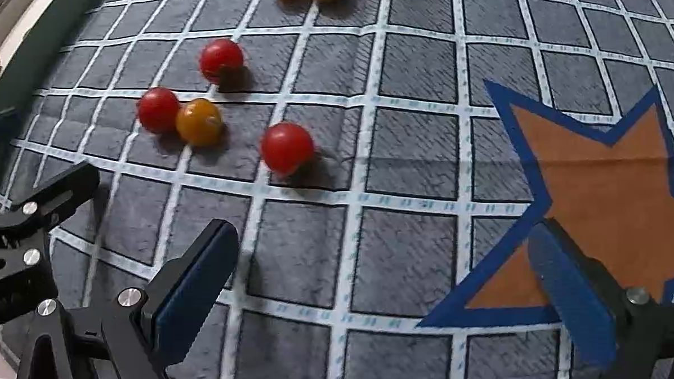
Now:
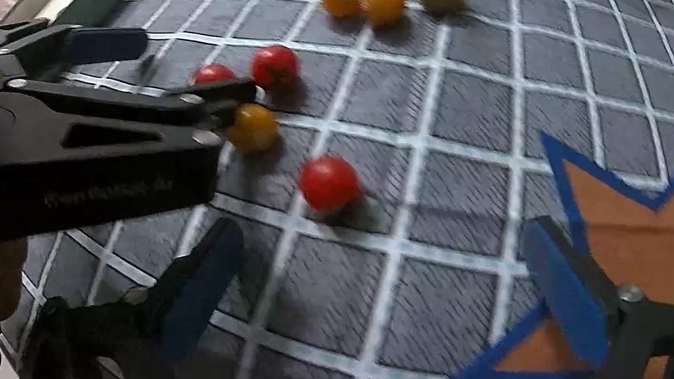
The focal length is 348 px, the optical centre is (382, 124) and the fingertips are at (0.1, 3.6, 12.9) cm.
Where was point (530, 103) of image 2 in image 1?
[473, 56]
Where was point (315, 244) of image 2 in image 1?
[281, 206]
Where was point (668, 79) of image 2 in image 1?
[615, 22]
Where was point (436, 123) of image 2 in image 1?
[382, 82]
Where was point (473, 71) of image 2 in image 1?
[416, 32]
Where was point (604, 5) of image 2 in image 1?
out of view
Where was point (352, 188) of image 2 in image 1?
[309, 150]
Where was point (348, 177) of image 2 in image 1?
[304, 141]
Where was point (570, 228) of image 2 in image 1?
[523, 167]
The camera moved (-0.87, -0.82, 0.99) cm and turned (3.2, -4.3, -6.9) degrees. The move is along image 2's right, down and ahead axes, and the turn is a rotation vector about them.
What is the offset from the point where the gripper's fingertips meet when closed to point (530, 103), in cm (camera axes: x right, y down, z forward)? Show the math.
Match in image 1: (473, 56)
Lens distortion: too large to triangulate
Estimated depth ≈ 14.6 cm
Right of the camera ≈ 6.7 cm
Down from the camera ≈ -0.9 cm
From the fingertips = (right, down, depth) - fingertips = (6.7, -0.9, 14.6) - (0.1, 3.6, 12.9) = (6.6, -4.5, 1.7) cm
Between the fingers? no
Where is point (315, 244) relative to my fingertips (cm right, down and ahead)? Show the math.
Match in image 1: (281, 206)
Lens distortion: too large to triangulate
Estimated depth ≈ 11.3 cm
Right of the camera ≈ -2.3 cm
Down from the camera ≈ 4.1 cm
From the fingertips = (right, down, depth) - fingertips = (-2.3, 4.1, 11.3) - (0.1, 3.6, 12.9) = (-2.4, 0.5, -1.6) cm
Between the fingers? maybe
